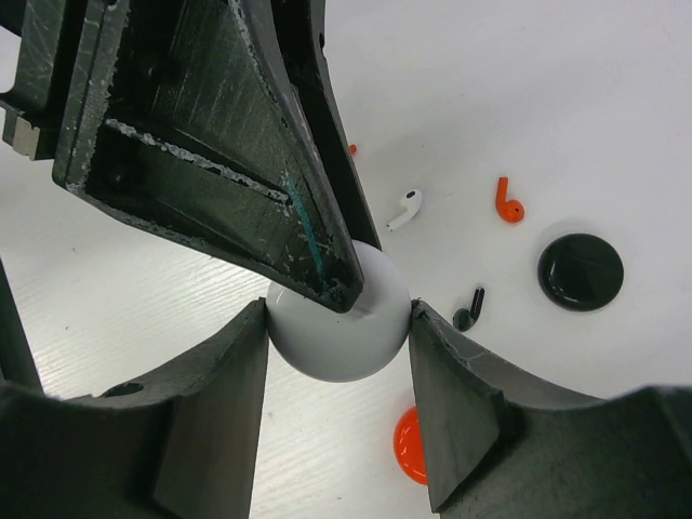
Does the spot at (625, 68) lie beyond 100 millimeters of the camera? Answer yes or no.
yes

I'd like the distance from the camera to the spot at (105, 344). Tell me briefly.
Somewhere near 305 millimeters.

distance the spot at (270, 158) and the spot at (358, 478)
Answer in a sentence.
It comes to 235 millimeters.

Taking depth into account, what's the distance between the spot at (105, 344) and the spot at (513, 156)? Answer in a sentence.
It comes to 318 millimeters.

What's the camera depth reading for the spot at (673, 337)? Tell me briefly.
Somewhere near 261 millimeters.

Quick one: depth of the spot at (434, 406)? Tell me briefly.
Maybe 102 millimeters.

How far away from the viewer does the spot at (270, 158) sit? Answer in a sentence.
The depth is 111 millimeters.

